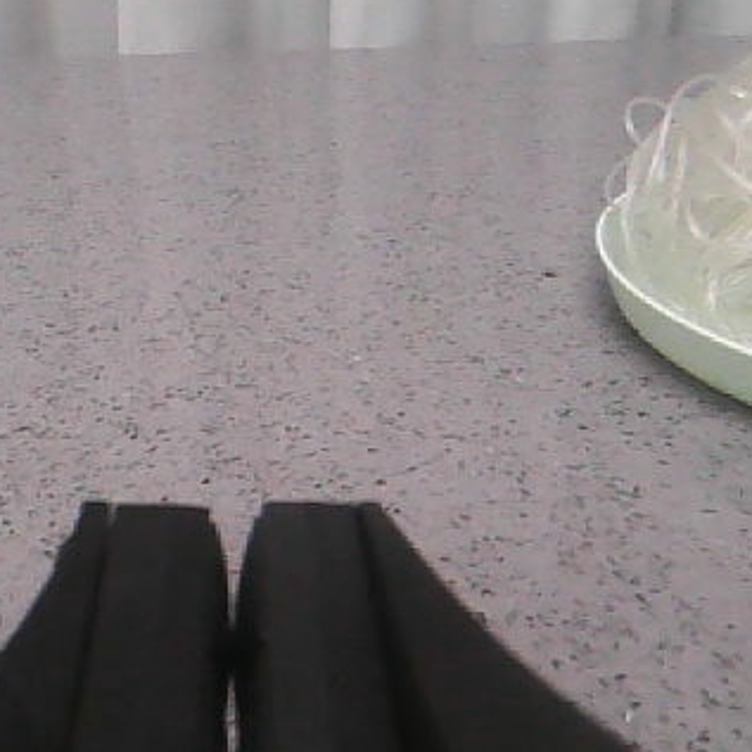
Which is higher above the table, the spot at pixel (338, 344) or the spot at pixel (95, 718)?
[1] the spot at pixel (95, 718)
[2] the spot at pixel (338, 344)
[1] the spot at pixel (95, 718)
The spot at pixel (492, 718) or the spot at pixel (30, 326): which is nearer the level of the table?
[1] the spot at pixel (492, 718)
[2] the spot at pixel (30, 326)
[2] the spot at pixel (30, 326)
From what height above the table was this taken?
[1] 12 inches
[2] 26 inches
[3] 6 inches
[3] 6 inches
